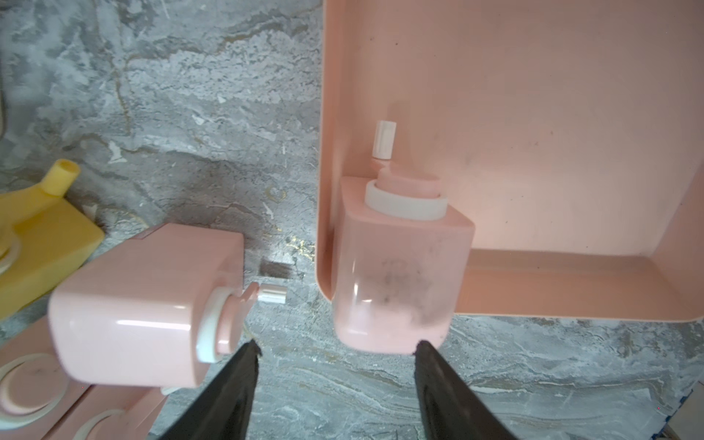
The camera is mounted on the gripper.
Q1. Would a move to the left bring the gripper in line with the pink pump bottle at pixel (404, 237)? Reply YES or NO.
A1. NO.

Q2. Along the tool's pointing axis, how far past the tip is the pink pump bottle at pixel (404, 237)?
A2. About 0.8 inches.

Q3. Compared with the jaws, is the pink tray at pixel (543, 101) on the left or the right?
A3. Right.

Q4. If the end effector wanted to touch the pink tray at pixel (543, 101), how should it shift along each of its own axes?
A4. 5.1 inches to the right, then 3.1 inches up, then 4.2 inches forward.

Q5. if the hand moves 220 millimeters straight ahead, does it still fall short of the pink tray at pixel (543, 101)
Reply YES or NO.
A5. NO.

